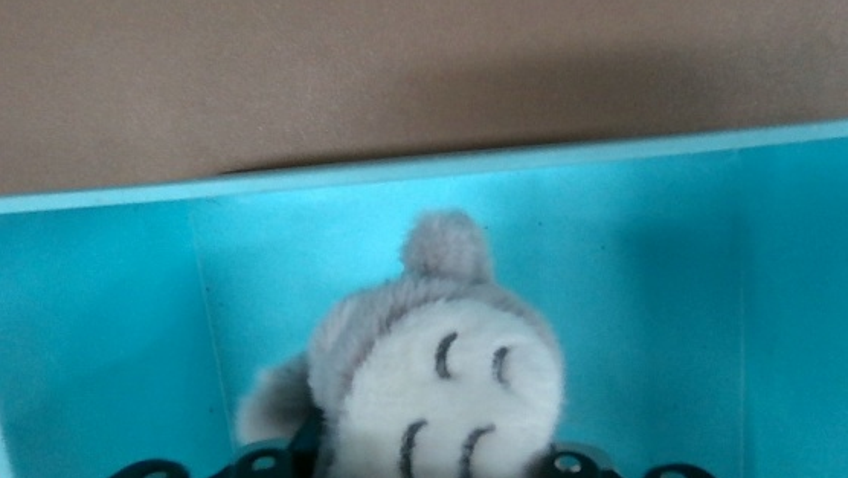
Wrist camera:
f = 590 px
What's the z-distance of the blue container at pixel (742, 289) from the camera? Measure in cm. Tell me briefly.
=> 24.1 cm from the camera.
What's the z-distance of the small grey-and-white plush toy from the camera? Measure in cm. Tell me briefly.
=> 11.2 cm from the camera.
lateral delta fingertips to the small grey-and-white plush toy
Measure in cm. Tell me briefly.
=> Should be 0.4 cm to the right.
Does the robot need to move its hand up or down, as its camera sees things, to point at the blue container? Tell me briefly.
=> Up from the camera's view.
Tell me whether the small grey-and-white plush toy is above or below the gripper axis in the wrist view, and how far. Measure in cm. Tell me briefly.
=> 3.6 cm up.
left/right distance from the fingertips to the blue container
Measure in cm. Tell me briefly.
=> Probably 12.3 cm to the right.
